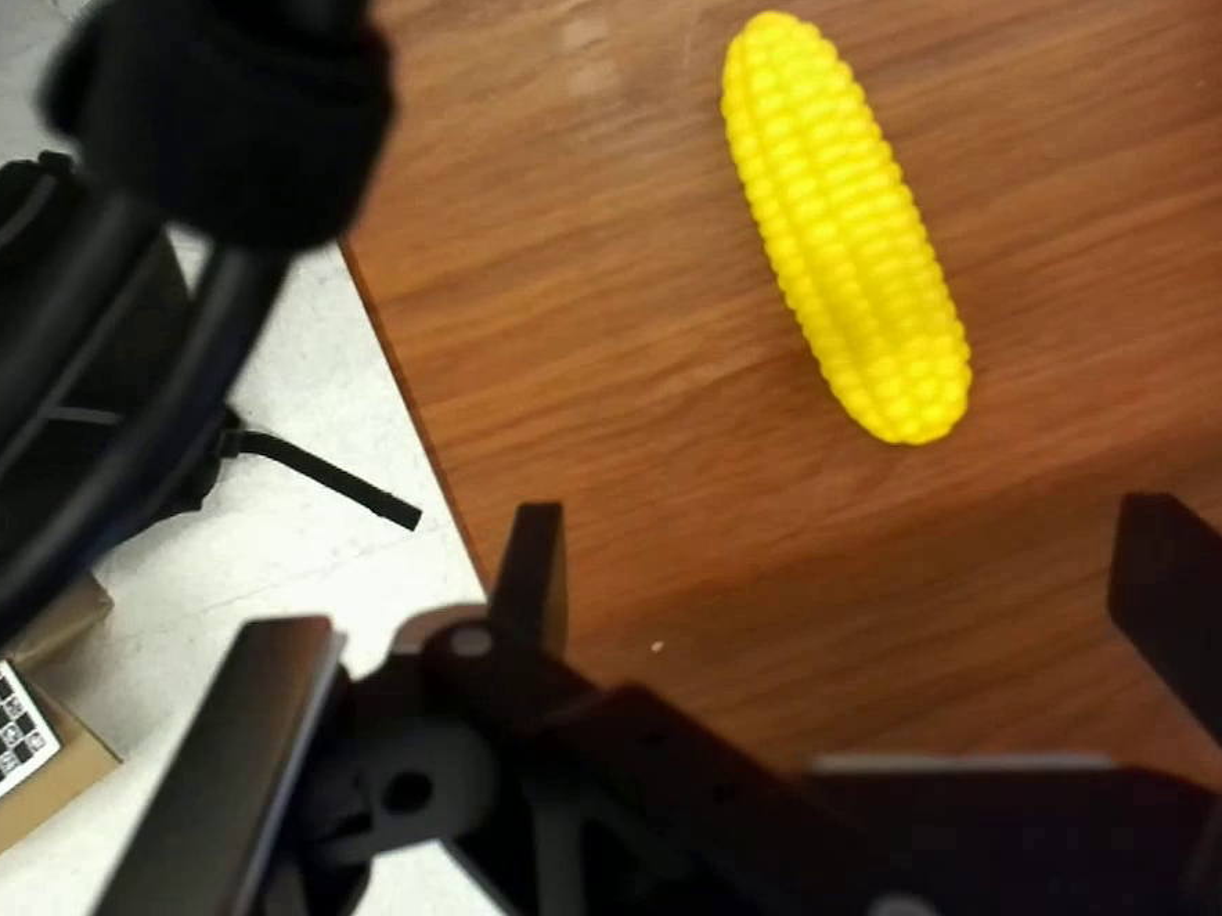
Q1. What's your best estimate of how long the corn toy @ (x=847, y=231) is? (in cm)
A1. roughly 9.3 cm

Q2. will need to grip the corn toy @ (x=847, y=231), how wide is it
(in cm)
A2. roughly 3.0 cm

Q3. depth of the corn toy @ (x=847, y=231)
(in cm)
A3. roughly 19.9 cm

